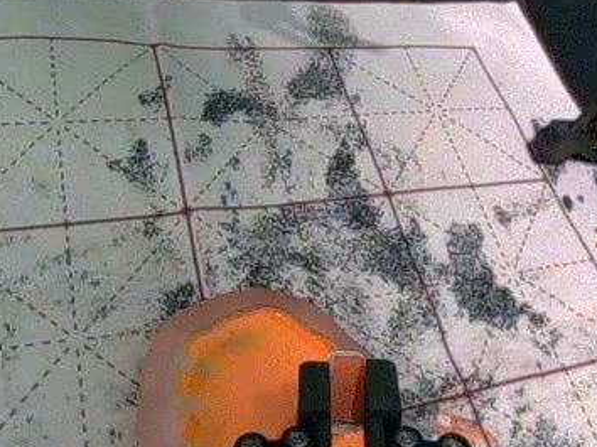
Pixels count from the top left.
> Tell me the distance between the spot at pixel (203,169) and the orange-ended block @ (349,388). Report lengths in millimeters. Leave out the unit.
166
> Measure the straight-line distance from the spot at pixel (489,96) to the spot at pixel (81,341). Report lengths in millimeters. Leave out the unit.
259
> Is the camera closer to the spot at pixel (282,102) than to the orange-ended block @ (349,388)?
nope
> Figure out whether the spot at pixel (81,341) or the spot at pixel (489,96) is nearer the camera.
spot at pixel (81,341)
> If I'm looking through this camera, how far away is the spot at pixel (231,198)? Report lengths in millimeters. Leave out the unit.
298
> Determine the additional camera distance of the spot at pixel (528,16) over the spot at pixel (203,169). Report lengths in millimeters. Leave out the unit.
131
> How far back from the lens is the spot at pixel (95,76)? Report lengths in millimeters. Leave out the unit.
313
> how far apart the spot at pixel (95,76) and the spot at pixel (231,198)
Report lengths in millimeters. Leave out the unit.
90
